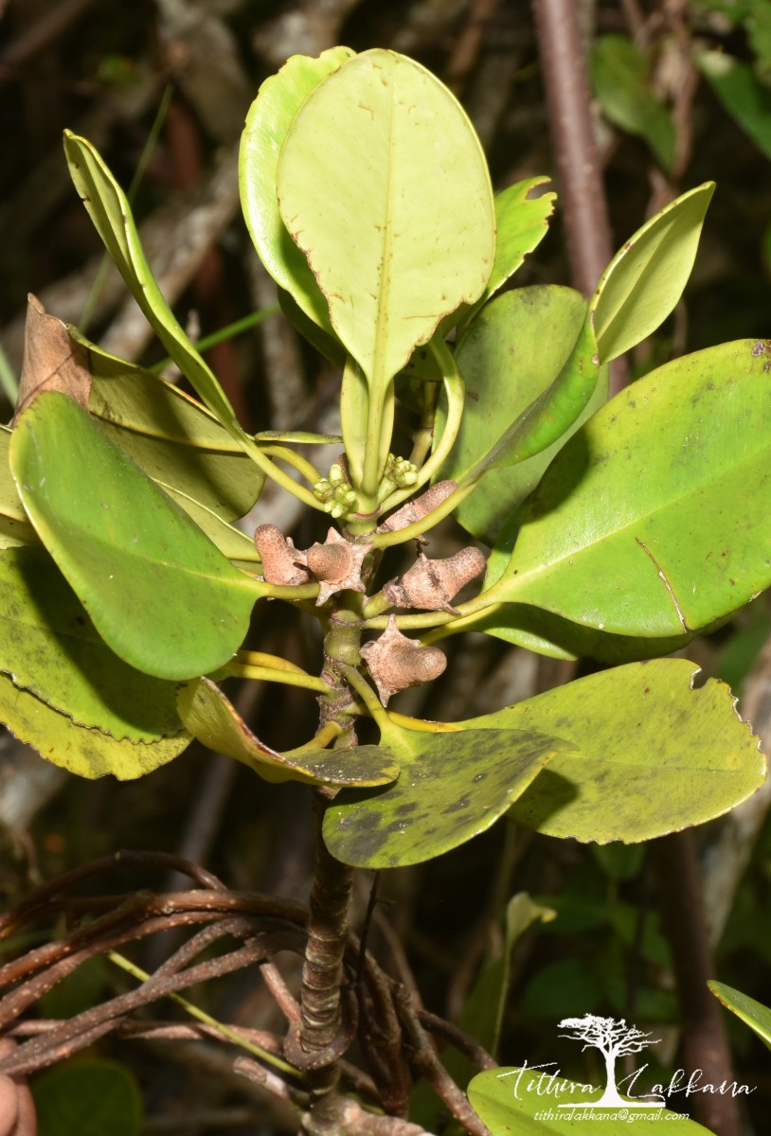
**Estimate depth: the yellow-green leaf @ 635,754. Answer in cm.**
32.6

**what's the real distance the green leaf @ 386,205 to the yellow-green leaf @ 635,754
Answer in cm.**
11.7

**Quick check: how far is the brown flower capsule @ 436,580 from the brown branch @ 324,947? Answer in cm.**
8.1

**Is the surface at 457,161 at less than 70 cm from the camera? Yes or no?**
yes

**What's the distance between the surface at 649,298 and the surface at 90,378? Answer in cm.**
12.0

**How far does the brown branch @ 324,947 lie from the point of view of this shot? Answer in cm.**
35.0

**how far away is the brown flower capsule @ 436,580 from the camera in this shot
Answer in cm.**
33.9

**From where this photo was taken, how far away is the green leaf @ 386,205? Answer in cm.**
31.8

